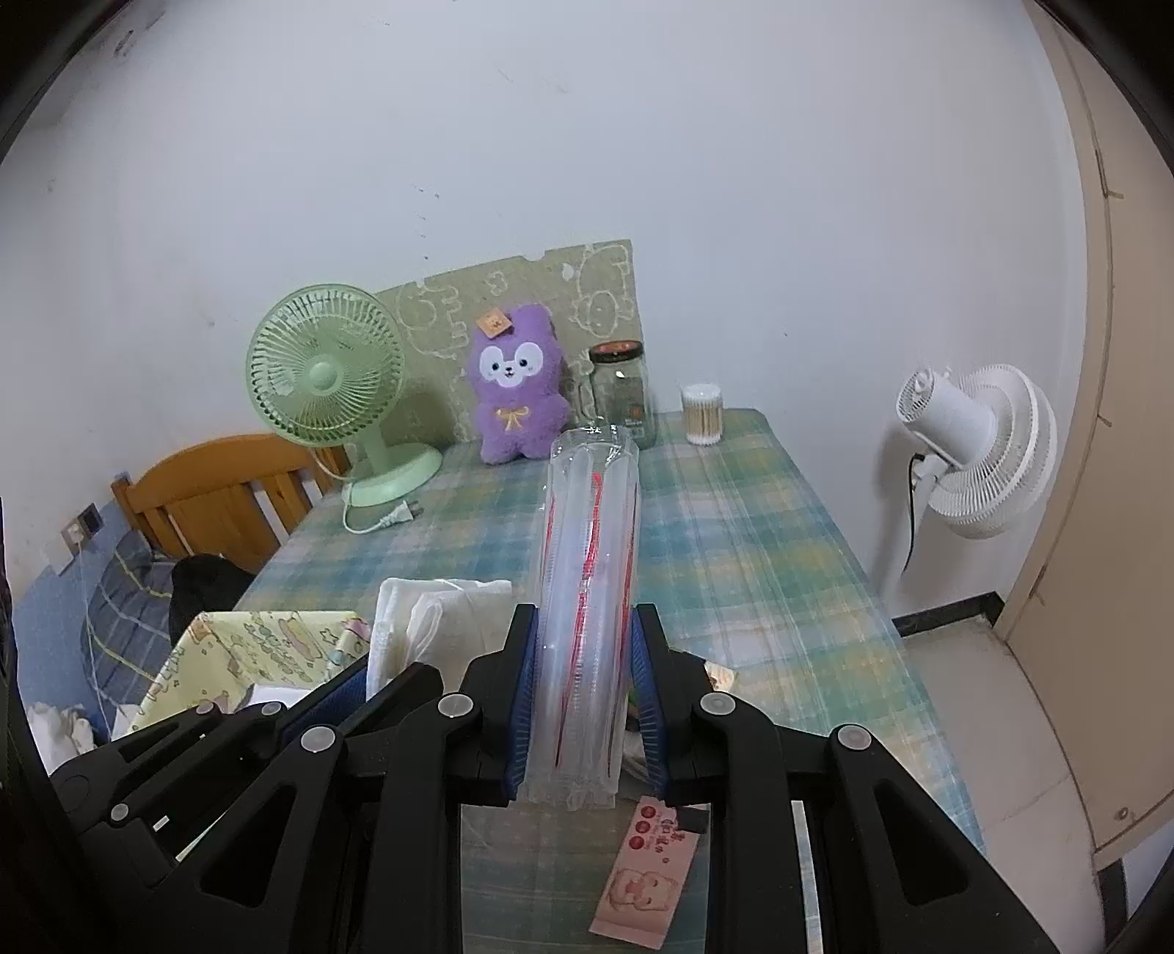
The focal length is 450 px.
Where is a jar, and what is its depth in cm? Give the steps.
Pixel: (621, 395)
Opposite edges: (594, 400), (649, 391)
Size in pixels = sqrt((649 - 594)**2 + (400 - 391)**2) = 56 px
True size ~ 7.4 cm
Distance = focal length * true size / size in pixels = 450 * 7.4 / 56 = 59.5 cm
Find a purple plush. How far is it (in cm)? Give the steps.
Pixel: (519, 415)
Opposite edges: (474, 390), (558, 378)
Size in pixels = sqrt((558 - 474)**2 + (390 - 378)**2) = 85 px
True size ~ 12.0 cm
Distance = focal length * true size / size in pixels = 450 * 12.0 / 85 = 63.5 cm
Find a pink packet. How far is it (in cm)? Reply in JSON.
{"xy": [654, 859], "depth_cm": 18.7}
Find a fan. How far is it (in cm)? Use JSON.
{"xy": [323, 365], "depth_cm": 45.9}
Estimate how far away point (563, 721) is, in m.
0.105
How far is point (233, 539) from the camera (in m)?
0.863
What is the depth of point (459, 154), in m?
0.490
